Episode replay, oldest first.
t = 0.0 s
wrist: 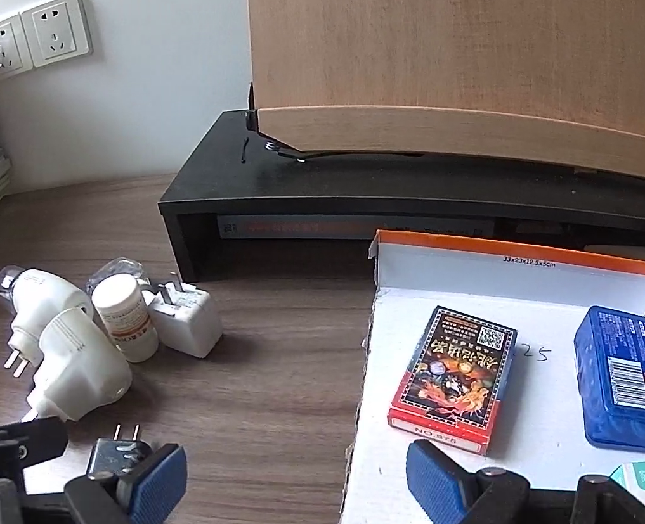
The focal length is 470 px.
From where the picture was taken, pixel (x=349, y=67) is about 0.34 m away.
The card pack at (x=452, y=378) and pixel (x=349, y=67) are 0.23 m apart.
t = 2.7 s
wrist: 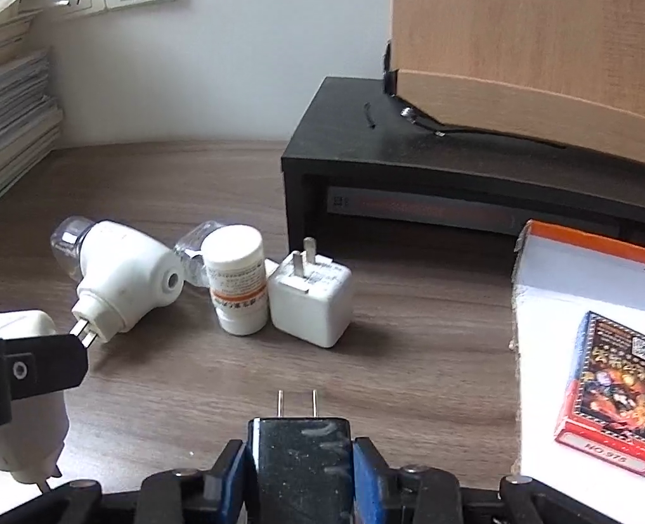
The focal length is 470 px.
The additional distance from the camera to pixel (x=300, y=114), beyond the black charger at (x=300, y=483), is 0.36 m.
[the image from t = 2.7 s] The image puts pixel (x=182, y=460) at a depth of 0.20 m.
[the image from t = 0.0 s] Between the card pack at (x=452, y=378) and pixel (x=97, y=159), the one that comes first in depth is the card pack at (x=452, y=378).
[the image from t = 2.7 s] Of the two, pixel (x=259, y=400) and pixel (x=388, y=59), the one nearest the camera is pixel (x=259, y=400).
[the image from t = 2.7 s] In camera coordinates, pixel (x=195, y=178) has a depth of 0.43 m.
